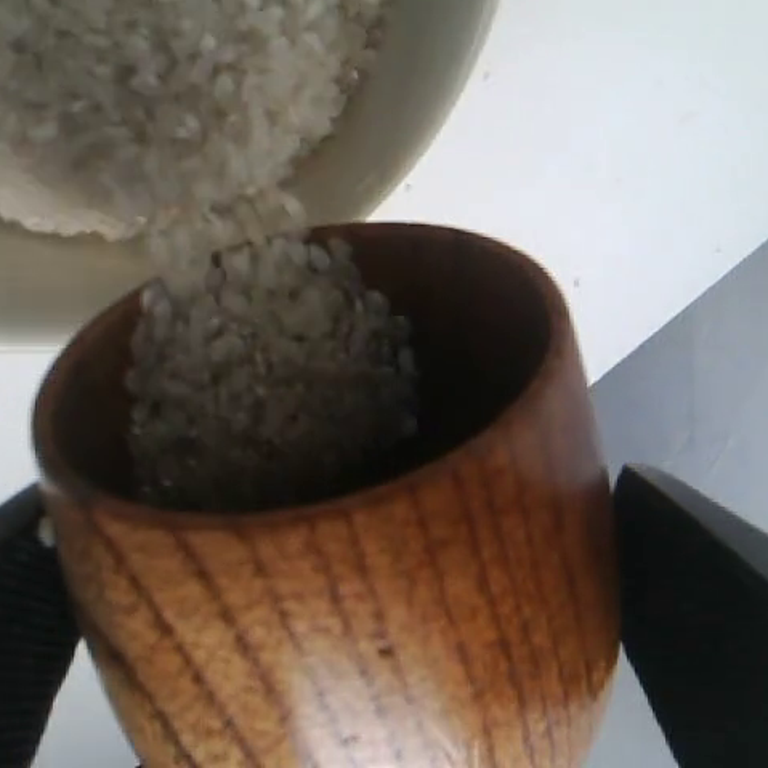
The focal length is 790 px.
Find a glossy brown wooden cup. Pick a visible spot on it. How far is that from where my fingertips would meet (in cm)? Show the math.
Where the fingertips would meet: pixel (348, 572), depth ~ 12.0 cm
Glossy brown wooden cup: pixel (358, 592), depth ~ 7.5 cm
Ahead = object depth - fingertip depth = 7.5 - 12.0 = -4.5 cm
Right of the fingertips ~ 0.0 cm
Down from the fingertips ~ -1.1 cm
Straight-line distance = sqrt(ahead**2 + right**2 + down**2) = sqrt((-4.5)**2 + 0.0**2 + (-1.1)**2) = 4.6 cm
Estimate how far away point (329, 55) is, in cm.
14.2
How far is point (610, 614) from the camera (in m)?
0.101
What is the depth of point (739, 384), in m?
0.558
